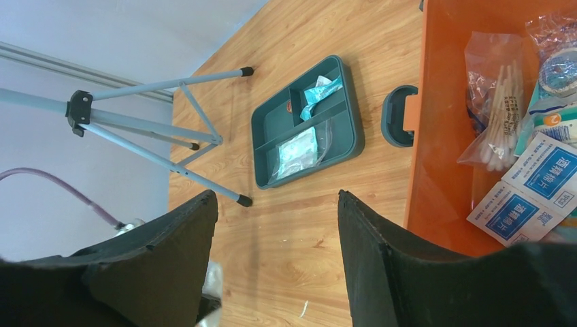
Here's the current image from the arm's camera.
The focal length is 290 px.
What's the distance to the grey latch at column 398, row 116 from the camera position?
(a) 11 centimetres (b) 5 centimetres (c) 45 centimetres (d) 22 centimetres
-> d
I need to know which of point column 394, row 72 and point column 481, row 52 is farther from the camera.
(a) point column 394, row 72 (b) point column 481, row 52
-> a
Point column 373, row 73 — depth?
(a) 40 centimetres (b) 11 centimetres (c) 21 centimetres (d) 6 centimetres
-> a
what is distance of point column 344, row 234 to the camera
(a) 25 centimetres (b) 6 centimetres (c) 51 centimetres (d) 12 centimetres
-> d
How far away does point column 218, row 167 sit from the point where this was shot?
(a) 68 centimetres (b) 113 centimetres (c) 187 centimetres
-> a
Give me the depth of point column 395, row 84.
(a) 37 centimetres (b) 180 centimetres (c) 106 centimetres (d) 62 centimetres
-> a
